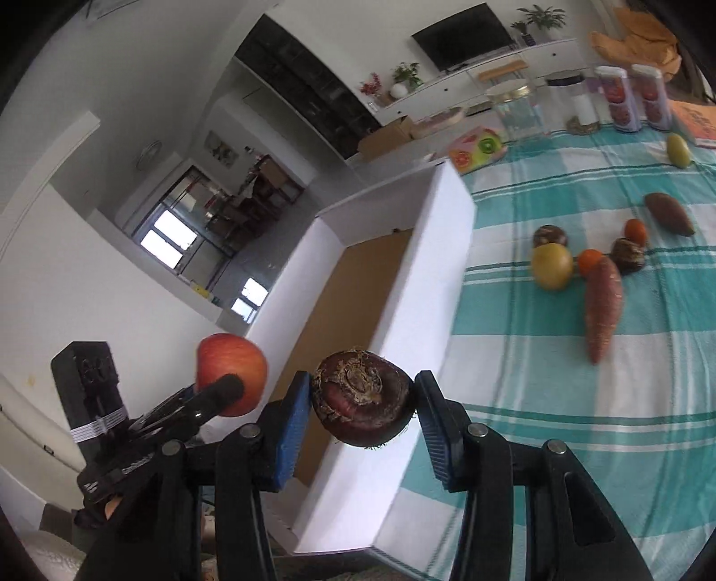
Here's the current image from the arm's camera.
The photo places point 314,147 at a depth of 373.8 cm.
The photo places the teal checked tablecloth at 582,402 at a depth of 16.7 cm.
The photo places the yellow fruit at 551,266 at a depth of 21.9 cm.
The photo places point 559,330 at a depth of 21.8 cm.
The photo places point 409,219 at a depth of 45.1 cm.
